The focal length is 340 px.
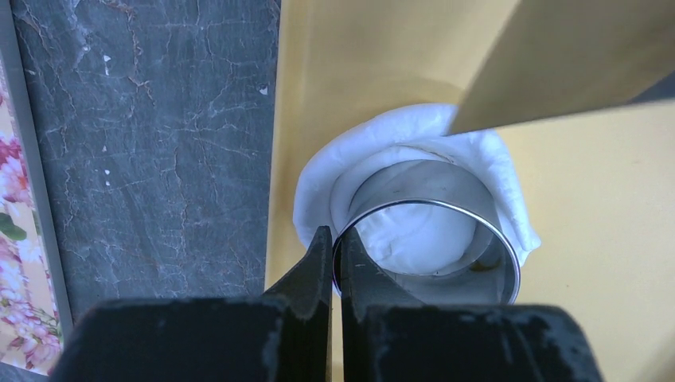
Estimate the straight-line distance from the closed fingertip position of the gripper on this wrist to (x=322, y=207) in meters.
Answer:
0.01

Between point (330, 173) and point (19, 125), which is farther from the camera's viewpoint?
point (19, 125)

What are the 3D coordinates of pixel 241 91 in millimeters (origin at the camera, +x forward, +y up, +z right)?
(152, 44, -45)

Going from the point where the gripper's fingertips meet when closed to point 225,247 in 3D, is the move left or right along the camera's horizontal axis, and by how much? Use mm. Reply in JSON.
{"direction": "left", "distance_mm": 64}

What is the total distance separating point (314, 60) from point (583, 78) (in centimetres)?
10.3

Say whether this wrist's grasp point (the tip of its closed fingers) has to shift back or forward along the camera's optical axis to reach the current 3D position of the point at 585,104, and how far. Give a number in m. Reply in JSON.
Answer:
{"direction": "back", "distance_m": 0.018}

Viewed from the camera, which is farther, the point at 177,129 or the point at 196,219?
the point at 196,219

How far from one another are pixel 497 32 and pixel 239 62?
10.3cm

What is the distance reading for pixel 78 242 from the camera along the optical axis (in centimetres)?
21.1

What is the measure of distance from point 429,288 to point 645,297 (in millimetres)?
107

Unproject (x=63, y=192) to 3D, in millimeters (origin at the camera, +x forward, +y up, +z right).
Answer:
(195, 0, -160)

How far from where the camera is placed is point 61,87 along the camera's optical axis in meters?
0.17

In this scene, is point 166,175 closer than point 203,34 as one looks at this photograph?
No

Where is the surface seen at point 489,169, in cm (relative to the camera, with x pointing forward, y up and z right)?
(13.6, 0.9, 5.8)

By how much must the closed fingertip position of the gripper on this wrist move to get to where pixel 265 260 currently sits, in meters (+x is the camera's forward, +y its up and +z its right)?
(0.044, -0.020, -0.042)

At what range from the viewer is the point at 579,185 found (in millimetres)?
145

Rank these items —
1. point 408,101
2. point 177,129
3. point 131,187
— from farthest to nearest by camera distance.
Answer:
point 131,187
point 177,129
point 408,101

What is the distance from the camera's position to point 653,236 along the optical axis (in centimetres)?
15.0

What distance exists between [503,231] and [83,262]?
9.69 inches

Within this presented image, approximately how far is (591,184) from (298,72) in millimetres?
132

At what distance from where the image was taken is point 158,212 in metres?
0.19

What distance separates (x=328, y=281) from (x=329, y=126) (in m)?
0.08

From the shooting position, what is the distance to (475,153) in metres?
0.14

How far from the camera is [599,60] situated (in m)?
0.12

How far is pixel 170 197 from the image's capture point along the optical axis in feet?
0.60

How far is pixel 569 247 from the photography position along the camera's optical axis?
0.521ft

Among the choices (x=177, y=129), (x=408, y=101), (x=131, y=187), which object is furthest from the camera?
(x=131, y=187)
